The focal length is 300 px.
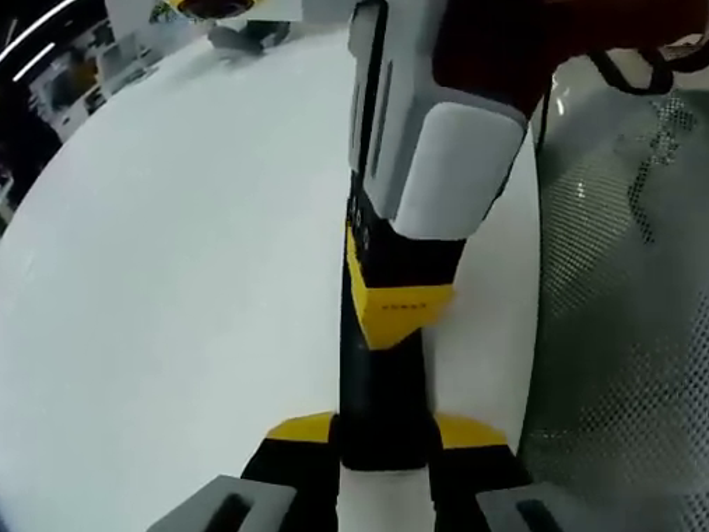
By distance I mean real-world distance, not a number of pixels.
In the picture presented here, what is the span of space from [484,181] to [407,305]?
0.049m

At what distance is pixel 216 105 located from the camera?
313mm

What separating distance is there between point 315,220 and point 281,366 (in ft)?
0.298

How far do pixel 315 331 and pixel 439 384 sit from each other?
0.066 meters

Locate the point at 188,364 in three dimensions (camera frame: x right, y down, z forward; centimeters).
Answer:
(-9.7, 5.5, 14.4)

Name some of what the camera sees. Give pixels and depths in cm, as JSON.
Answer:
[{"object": "white table", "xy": [150, 300], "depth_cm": 17.0}, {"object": "slim black remote control", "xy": [376, 391], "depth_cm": 10.8}]

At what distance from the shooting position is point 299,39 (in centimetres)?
44.5

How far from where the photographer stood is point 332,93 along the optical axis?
0.281 metres

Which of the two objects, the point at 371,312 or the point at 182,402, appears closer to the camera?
the point at 371,312

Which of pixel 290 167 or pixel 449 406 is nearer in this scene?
pixel 449 406

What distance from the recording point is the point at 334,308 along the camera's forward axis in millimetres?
152

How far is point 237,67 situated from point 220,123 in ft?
0.723

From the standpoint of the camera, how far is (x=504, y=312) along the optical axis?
0.138 metres

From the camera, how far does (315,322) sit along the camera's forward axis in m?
0.149

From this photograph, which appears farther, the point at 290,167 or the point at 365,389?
the point at 290,167

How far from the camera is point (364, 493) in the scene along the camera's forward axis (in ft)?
0.337

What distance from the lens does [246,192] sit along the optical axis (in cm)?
20.8

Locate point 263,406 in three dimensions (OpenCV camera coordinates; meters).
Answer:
(-0.046, 0.068, 0.129)
